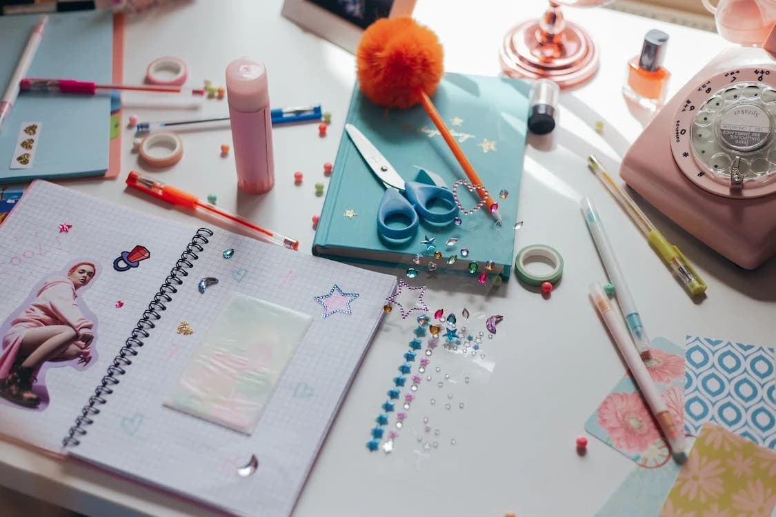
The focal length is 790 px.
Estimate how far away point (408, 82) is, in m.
0.945
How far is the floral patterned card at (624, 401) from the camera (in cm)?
73.3
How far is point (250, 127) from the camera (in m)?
0.841
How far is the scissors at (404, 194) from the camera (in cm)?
86.6
